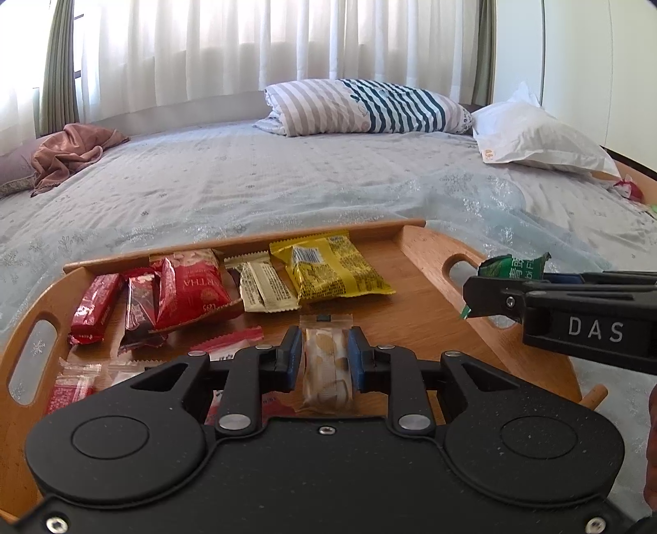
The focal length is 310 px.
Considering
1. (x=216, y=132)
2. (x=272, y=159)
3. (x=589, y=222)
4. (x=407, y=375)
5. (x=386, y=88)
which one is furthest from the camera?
(x=386, y=88)

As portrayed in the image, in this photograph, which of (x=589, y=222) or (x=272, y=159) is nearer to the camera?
(x=589, y=222)

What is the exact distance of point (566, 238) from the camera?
0.30 metres

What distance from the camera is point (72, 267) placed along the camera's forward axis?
22.1cm

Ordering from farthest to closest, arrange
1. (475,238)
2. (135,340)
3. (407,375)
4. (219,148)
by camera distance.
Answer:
(219,148)
(475,238)
(135,340)
(407,375)

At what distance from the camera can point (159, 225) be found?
345 mm

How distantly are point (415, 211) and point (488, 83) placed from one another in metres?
1.65

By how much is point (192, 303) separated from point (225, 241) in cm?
9.6

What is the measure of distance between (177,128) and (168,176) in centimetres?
96.2

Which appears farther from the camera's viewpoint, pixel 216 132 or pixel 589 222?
pixel 216 132

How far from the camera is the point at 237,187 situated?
471 millimetres

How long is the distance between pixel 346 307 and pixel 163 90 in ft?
4.94

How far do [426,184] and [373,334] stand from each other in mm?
293

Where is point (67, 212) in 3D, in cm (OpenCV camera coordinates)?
(-47.6, -8.5, 40.7)

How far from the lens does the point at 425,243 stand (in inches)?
10.92

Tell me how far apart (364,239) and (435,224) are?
0.11 m

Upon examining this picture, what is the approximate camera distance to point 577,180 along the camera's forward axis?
738 mm

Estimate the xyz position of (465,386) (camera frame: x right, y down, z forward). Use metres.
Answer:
(0.037, 0.034, 0.071)

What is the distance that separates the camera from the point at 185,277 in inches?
7.48

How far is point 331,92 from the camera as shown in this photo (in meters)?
1.03

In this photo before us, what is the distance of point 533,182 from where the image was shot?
0.62 meters

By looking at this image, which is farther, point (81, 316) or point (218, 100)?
point (218, 100)

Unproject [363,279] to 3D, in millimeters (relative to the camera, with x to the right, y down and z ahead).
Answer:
(27, 15, 231)
